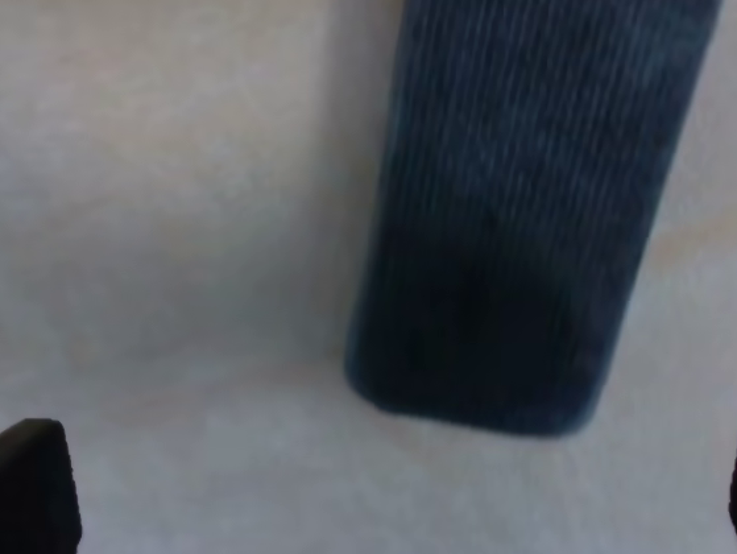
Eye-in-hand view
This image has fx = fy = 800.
Query: At what distance from the camera does the surface at (201, 483) appear? Measure in mm. A rough figure will do. Answer in JSON.
Result: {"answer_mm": 216}
Query: camera to the surface at (79, 168) distance pls
Measure in mm. A rough figure will do. Answer in JSON.
Result: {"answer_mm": 193}
Query: i need the depth for the surface at (393, 421)
Measure in mm. A rough figure will do. Answer in JSON.
Result: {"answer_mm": 205}
Query: How big is the depth gap between the surface at (736, 3) and the surface at (23, 430)? Measure in mm. A rough figure will do. Answer in JSON.
Result: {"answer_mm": 56}
Query: The surface at (253, 430) is how far from the camera? Measure in mm. A rough figure will do. Answer in JSON.
Result: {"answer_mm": 210}
